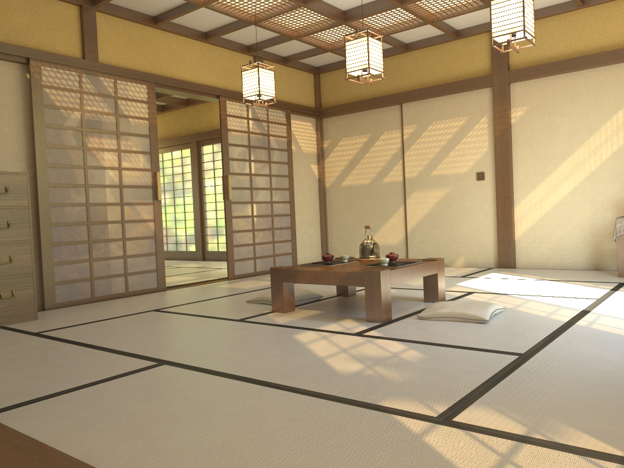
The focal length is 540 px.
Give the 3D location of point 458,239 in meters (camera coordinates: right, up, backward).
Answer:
(1.90, -0.08, -7.01)

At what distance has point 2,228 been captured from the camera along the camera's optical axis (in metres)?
4.14

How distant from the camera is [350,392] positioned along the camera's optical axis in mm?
2244

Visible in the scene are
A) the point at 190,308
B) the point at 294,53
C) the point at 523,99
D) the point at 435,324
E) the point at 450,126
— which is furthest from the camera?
the point at 294,53

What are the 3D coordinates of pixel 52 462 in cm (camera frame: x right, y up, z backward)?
(-67, -59, -140)

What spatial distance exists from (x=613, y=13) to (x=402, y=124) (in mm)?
2706

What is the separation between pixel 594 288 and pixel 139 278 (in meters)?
4.37

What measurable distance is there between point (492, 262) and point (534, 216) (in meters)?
0.77

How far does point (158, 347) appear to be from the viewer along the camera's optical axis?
322cm

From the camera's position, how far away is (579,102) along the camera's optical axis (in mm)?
6039

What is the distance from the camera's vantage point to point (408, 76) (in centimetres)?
732

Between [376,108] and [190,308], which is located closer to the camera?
[190,308]

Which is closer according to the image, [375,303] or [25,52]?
[375,303]

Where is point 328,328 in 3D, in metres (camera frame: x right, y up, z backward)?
(0.11, -0.62, -3.54)

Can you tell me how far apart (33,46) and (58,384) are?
12.0 feet

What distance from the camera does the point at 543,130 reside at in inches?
248

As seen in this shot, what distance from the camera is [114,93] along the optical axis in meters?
5.47

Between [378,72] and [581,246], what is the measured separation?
3383 mm

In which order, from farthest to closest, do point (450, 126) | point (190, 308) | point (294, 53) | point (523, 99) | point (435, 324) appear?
point (294, 53) → point (450, 126) → point (523, 99) → point (190, 308) → point (435, 324)

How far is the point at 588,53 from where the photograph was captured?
5.96 m

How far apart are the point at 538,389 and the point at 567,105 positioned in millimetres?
4880

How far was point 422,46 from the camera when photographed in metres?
7.09

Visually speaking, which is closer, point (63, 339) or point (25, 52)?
point (63, 339)
